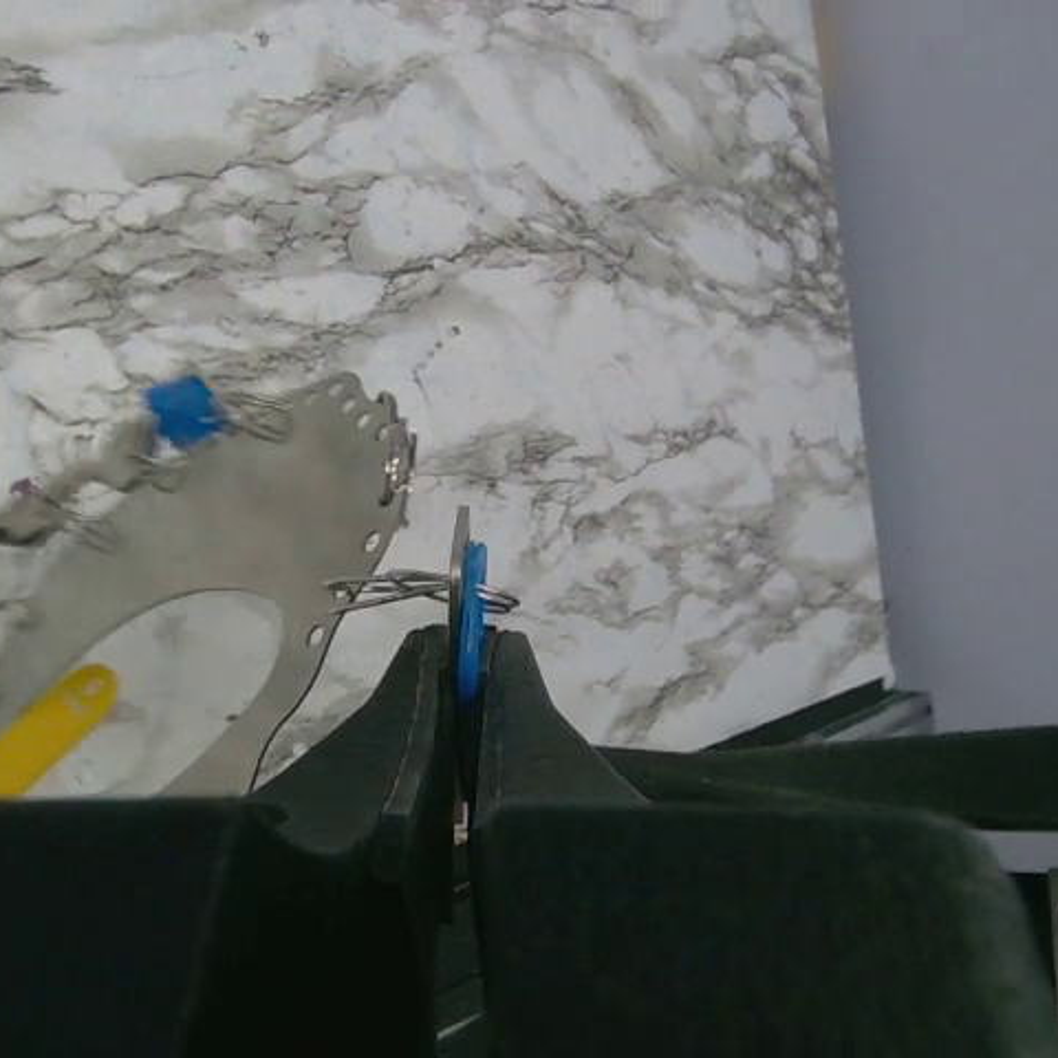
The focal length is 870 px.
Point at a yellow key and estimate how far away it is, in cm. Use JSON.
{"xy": [80, 699], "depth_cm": 36.1}
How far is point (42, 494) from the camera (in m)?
0.355
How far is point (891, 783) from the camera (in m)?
0.195
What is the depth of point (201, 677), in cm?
38.9
